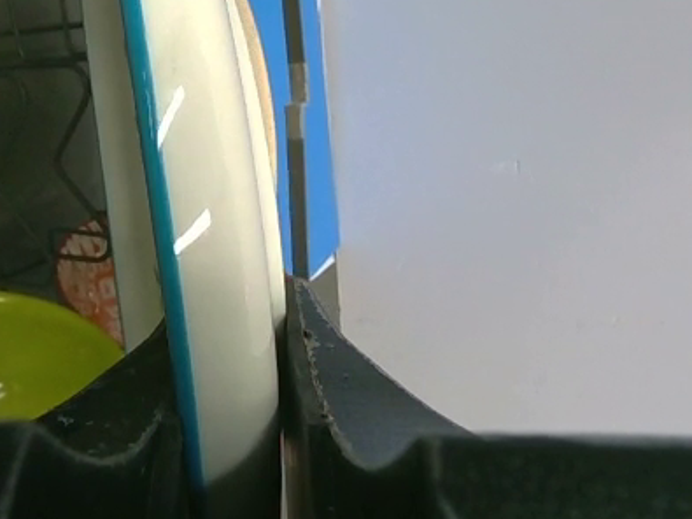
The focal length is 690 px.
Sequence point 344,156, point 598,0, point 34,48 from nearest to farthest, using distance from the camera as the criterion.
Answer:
1. point 34,48
2. point 598,0
3. point 344,156

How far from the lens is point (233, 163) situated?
86mm

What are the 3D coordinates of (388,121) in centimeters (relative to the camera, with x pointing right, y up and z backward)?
(3.8, 12.7, -63.1)

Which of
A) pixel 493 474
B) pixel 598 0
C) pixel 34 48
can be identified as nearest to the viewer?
pixel 493 474

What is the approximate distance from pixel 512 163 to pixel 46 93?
398mm

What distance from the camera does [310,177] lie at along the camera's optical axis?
24.54 inches

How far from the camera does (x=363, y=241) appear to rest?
0.688 m

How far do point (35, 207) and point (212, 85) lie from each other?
0.291 m

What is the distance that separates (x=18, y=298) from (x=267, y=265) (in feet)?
0.726

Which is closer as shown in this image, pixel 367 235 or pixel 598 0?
pixel 598 0

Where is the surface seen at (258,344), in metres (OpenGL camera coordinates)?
(-0.012, -0.011, -0.091)

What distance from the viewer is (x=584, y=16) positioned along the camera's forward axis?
1.755ft

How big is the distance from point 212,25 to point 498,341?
614mm

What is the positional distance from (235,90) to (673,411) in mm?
631

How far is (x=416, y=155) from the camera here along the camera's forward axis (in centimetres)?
63.2

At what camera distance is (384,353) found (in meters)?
0.727

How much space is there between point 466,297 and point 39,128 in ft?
1.441

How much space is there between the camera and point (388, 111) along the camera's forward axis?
0.627m

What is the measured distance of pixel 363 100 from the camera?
632 millimetres

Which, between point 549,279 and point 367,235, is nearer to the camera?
point 549,279

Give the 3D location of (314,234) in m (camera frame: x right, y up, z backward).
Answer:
(-0.030, 0.024, -0.640)

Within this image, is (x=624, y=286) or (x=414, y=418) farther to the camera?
(x=624, y=286)

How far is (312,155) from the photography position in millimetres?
624
